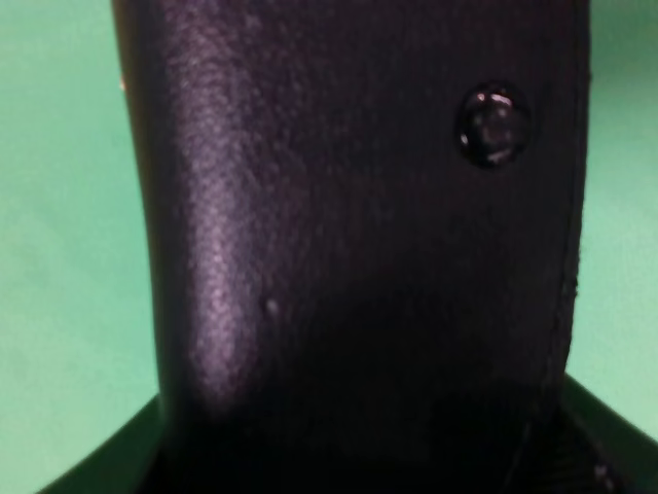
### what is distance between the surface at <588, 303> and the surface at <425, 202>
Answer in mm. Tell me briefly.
Roughly 177 mm.

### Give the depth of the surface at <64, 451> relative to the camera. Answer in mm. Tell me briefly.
I'd estimate 270 mm.

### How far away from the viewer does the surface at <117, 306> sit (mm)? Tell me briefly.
The surface at <117, 306> sits about 259 mm away.

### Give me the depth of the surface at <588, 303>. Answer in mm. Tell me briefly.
It's about 222 mm away.

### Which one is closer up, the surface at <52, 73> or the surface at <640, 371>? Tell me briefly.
The surface at <640, 371> sits closer.

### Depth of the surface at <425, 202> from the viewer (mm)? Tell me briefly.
66 mm from the camera.

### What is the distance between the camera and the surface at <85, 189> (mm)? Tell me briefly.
It's about 258 mm away.

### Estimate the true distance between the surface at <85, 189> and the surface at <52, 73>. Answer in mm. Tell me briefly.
48 mm or so.

